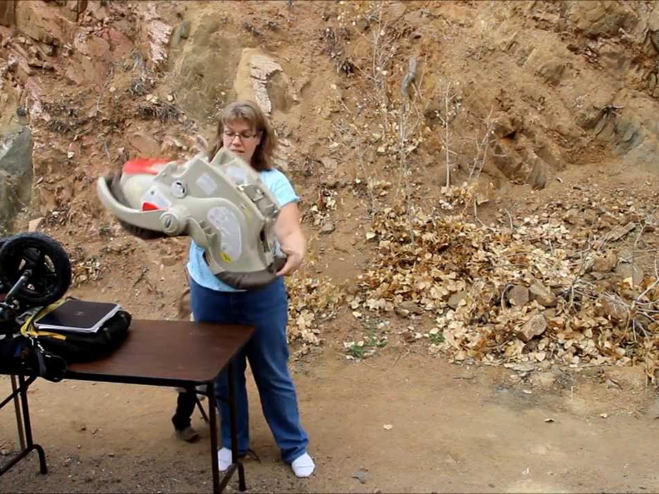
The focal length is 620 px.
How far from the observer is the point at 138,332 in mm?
2765

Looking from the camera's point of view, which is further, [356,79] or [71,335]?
[356,79]

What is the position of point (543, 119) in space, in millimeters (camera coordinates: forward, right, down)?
(6113, 2072, -1236)

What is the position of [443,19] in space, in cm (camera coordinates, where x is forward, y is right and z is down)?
(667, 121, -242)

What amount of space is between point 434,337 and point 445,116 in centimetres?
250

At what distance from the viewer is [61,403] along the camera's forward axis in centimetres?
404

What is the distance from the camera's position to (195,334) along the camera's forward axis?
2690 millimetres

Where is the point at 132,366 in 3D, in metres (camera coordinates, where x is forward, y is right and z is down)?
(2.42, -0.77, 0.47)

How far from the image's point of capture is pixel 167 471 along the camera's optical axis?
3205mm

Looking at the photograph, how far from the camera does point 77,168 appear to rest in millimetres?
6183

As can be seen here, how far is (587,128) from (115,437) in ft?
16.6

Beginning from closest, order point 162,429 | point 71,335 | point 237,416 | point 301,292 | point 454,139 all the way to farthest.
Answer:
1. point 71,335
2. point 237,416
3. point 162,429
4. point 301,292
5. point 454,139

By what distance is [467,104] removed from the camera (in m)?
6.16

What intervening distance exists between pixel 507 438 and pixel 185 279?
10.0 ft

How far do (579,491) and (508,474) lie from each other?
1.08ft

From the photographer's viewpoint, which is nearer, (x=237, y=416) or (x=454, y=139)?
(x=237, y=416)

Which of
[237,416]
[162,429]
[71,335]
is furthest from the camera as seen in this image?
[162,429]

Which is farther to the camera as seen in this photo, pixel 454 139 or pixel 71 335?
pixel 454 139

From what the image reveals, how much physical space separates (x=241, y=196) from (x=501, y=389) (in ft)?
8.08

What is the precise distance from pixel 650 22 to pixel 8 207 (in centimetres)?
659

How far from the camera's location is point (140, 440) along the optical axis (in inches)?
140

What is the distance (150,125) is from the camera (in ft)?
20.4

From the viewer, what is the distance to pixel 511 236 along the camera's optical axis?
5.33 m
